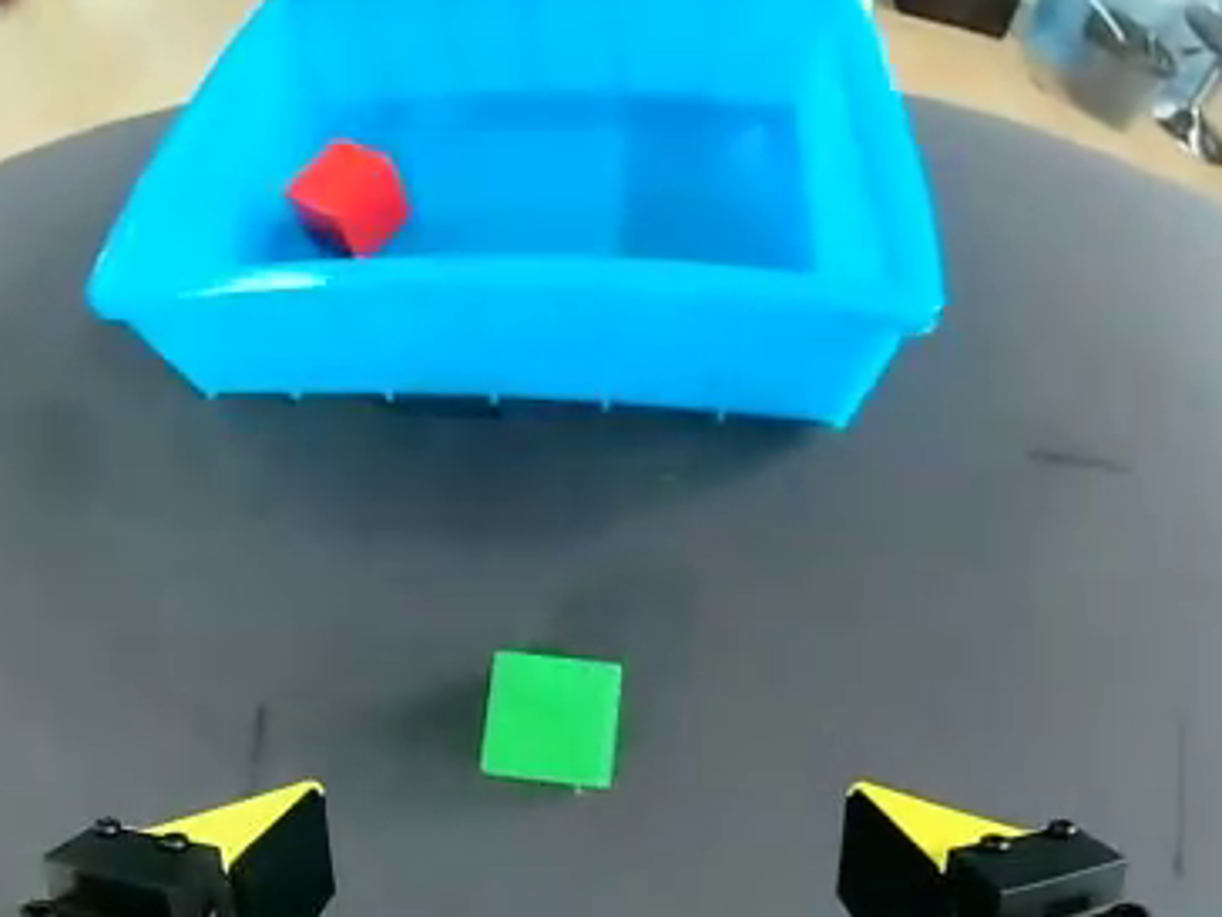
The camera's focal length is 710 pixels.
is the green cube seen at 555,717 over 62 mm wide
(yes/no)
no

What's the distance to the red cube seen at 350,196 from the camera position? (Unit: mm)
206 mm

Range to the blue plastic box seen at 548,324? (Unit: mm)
169 mm

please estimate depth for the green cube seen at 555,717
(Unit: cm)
16.2 cm

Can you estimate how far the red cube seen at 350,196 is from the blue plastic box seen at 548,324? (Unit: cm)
10.3 cm

